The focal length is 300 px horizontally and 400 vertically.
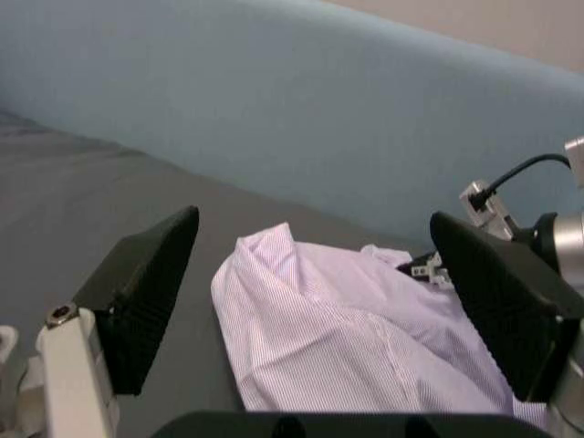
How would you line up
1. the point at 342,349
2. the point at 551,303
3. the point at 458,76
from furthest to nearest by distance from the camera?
1. the point at 458,76
2. the point at 342,349
3. the point at 551,303

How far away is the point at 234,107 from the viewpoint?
2.389ft

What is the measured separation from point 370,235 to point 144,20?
0.664 m

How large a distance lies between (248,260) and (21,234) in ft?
1.380

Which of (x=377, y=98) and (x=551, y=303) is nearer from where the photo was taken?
(x=551, y=303)

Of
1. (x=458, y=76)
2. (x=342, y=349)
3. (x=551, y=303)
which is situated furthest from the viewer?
(x=458, y=76)

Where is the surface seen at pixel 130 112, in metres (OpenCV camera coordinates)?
(-0.413, -0.213, 0.771)

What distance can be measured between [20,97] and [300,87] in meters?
0.765

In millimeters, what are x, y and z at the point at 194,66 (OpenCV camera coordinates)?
(-225, -280, 711)

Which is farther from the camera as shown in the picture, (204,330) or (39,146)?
(39,146)

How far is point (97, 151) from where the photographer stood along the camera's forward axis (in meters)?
0.751

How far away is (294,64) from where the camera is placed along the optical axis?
2.229ft

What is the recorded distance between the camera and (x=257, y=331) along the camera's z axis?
0.353 metres

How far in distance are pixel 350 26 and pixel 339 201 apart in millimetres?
304

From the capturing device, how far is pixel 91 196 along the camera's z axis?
1.988 feet

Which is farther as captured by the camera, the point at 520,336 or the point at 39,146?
the point at 39,146

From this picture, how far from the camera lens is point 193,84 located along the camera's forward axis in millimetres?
724

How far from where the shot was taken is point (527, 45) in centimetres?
70.2

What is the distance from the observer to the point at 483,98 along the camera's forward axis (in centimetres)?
64.8

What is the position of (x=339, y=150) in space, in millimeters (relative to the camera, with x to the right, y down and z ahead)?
(125, -130, 723)

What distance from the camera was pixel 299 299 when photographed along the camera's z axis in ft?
1.175

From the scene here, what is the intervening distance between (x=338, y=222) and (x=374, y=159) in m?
0.144

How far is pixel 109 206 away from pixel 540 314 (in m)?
0.675
